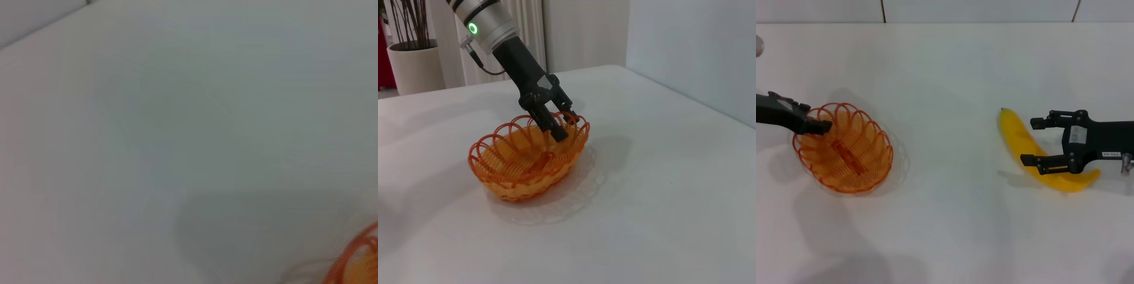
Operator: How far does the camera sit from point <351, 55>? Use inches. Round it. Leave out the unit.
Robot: 13
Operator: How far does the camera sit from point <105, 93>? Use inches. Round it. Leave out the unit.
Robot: 12
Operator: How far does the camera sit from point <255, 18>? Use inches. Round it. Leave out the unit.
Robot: 14
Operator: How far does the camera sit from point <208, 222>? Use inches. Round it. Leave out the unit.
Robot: 10
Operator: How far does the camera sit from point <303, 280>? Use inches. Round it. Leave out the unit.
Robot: 9
